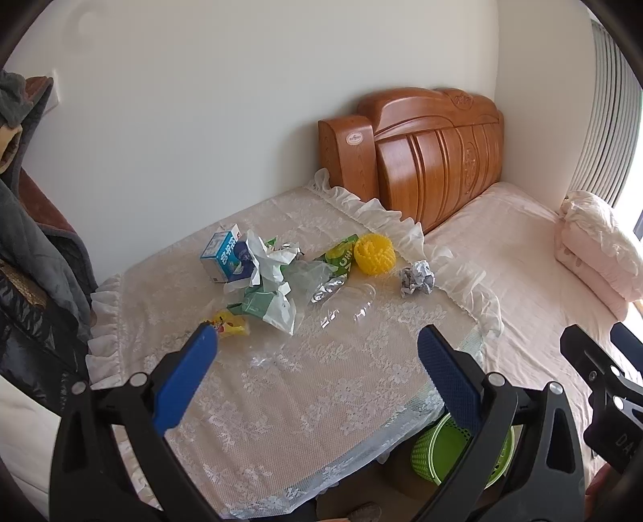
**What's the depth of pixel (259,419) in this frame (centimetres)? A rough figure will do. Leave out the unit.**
28

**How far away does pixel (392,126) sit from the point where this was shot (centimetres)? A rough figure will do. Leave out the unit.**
65

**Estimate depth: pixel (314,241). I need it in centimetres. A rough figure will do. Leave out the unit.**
52

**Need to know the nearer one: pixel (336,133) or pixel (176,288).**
pixel (176,288)

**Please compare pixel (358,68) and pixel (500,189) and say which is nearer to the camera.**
pixel (358,68)

